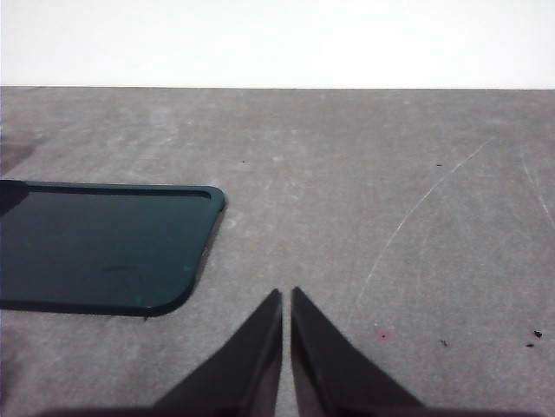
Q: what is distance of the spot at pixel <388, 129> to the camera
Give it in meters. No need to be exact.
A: 0.53 m
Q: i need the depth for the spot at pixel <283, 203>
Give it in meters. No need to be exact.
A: 0.38 m
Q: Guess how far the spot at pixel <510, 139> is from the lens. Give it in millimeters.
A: 497 mm
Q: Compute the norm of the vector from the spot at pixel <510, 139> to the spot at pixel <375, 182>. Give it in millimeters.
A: 216 mm
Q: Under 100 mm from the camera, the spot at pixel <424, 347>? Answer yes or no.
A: no
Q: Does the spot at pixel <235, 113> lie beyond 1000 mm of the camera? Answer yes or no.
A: no
